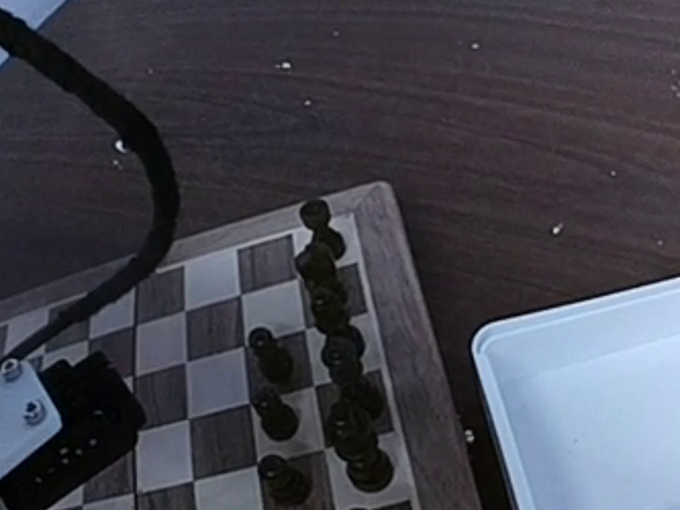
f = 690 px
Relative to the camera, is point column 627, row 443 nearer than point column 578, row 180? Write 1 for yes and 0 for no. 1
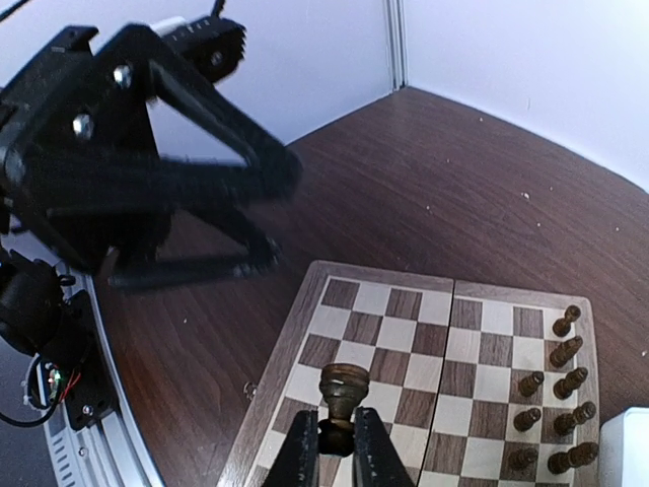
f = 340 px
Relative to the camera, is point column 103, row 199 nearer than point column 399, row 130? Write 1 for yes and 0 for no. 1
